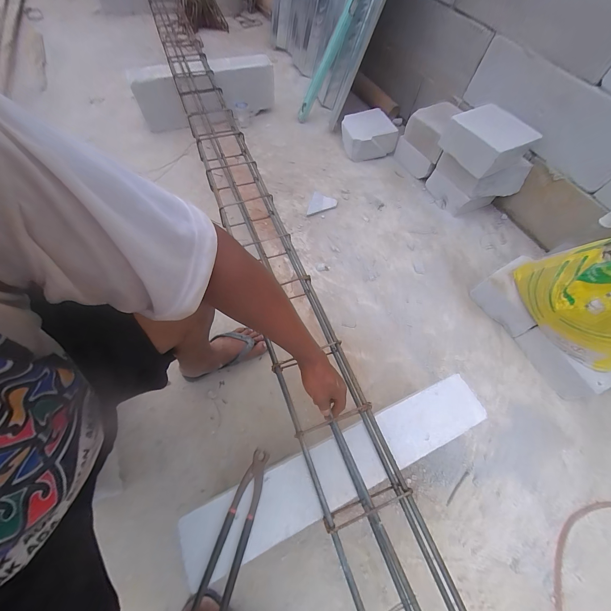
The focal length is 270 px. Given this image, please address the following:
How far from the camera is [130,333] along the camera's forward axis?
0.344 meters

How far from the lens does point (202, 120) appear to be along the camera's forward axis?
102.9 cm

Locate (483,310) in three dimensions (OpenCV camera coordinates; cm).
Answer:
(61.3, 1.6, 91.4)

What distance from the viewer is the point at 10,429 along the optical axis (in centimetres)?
21.9

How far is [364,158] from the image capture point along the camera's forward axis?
4.229 feet

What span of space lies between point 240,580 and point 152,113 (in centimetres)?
184.2

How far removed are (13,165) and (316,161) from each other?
1.321 meters

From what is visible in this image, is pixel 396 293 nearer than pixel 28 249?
No

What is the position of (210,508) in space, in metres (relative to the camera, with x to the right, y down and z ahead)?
(-0.164, 0.350, 0.458)

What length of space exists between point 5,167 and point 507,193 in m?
1.392

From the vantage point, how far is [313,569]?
1.926ft

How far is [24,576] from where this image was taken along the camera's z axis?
315 mm

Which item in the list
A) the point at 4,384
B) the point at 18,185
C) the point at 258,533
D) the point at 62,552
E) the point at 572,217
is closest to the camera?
the point at 18,185

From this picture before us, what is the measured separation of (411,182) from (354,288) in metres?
0.729

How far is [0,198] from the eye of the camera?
150 millimetres

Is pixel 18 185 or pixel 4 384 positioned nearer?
pixel 18 185

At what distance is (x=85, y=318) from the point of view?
30.1 centimetres

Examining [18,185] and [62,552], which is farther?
[62,552]

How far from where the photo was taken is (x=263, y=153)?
1.337 m

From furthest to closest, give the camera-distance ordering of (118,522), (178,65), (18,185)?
(178,65) → (118,522) → (18,185)

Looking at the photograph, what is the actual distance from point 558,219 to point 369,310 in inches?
31.67

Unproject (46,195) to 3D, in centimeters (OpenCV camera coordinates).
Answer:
(-16.1, -6.8, 16.6)

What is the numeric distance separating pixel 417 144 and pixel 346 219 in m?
0.469
